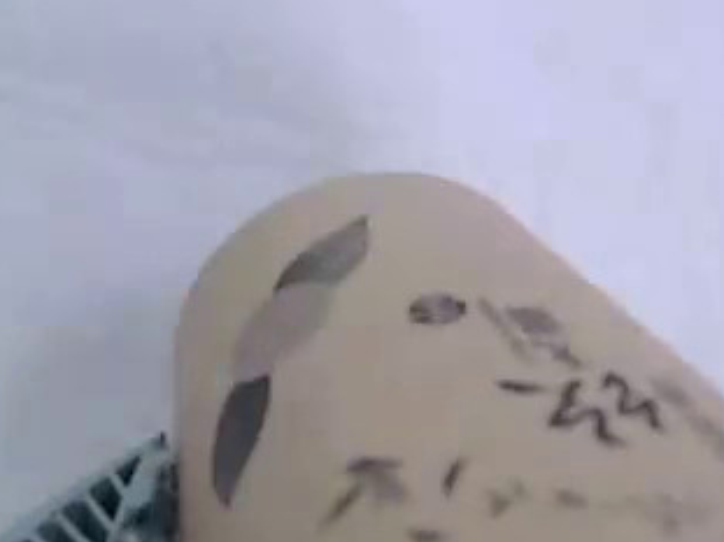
the spot at (84, 354) depth: 187 mm
camera-to-spot at (485, 77) distance: 175 mm
the spot at (8, 296) depth (from camera): 185 mm
the spot at (82, 217) camera depth: 182 mm
estimated depth of the spot at (215, 110): 178 mm
the spot at (639, 112) z-depth: 174 mm
viewer distance to the spot at (692, 210): 177 mm
